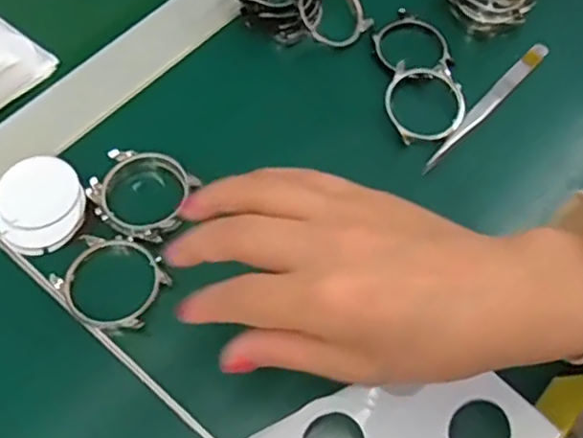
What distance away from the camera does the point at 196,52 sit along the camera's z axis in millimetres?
419

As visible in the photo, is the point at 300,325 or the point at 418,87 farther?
the point at 418,87

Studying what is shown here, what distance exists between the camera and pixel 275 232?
0.25 metres

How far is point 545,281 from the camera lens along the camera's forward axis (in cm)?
22.6

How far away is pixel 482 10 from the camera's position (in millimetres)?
399

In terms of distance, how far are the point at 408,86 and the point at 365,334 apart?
21.0 centimetres

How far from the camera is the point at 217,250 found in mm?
261

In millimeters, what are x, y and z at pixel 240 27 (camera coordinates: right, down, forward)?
(-31, -121, 415)

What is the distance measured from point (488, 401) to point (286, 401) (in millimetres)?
94

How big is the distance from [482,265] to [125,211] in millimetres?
209

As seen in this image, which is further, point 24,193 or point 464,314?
point 24,193

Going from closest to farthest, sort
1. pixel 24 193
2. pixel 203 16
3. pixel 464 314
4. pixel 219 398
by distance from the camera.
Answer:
pixel 464 314 < pixel 219 398 < pixel 24 193 < pixel 203 16

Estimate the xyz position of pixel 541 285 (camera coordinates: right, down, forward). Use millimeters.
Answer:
(91, 24, 226)

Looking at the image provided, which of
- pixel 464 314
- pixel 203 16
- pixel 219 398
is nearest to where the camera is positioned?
pixel 464 314

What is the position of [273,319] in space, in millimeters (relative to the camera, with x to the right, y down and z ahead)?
(-6, 36, 236)

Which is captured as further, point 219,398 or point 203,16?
point 203,16

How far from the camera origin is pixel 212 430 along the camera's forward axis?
12.07 inches

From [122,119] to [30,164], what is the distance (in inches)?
3.02

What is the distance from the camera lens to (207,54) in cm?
42.1

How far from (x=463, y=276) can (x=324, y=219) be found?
5.6 cm

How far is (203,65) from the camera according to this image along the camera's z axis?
1.390 ft

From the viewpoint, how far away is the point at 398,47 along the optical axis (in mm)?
401

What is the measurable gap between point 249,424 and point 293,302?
4.04 inches
